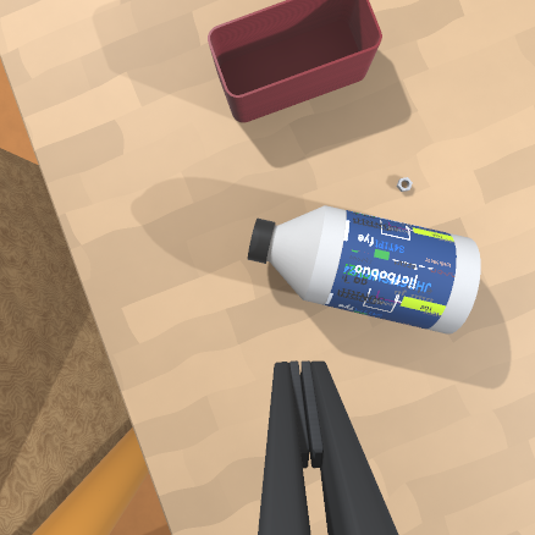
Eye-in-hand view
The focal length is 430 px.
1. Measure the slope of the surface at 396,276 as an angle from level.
~9°
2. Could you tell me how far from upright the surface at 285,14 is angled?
~0°
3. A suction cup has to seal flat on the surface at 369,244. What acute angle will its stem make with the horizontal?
~72°
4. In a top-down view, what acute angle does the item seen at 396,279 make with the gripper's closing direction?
~14°
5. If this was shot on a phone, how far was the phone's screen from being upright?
~89°
